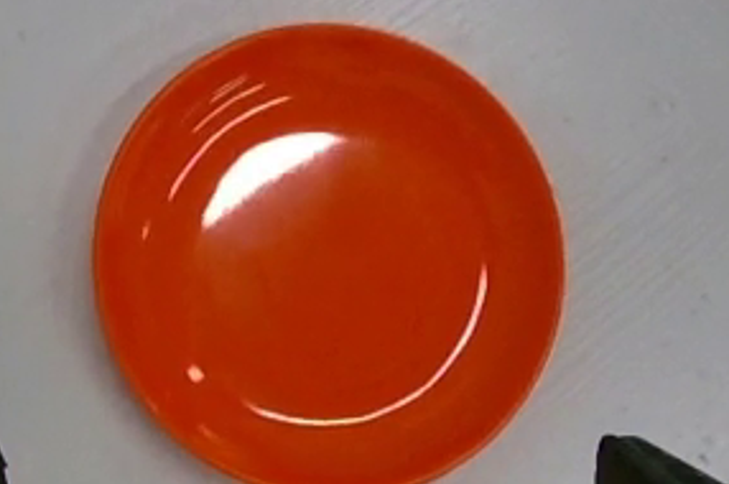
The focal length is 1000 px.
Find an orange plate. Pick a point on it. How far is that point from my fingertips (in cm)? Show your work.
Where the fingertips would meet: pixel (291, 459), depth ≈ 14.9 cm
Orange plate: pixel (327, 253), depth ≈ 32.2 cm
Forward = object depth - fingertip depth = 32.2 - 14.9 = 17.3 cm
Right of the fingertips ≈ 0.5 cm
Down from the fingertips ≈ -4.8 cm
Distance = sqrt(forward^2 + right^2 + down^2) = sqrt(17.3^2 + 0.5^2 + (-4.8)^2) = 18.0 cm
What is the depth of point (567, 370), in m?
0.343
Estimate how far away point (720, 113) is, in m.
0.361
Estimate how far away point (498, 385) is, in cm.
32.6
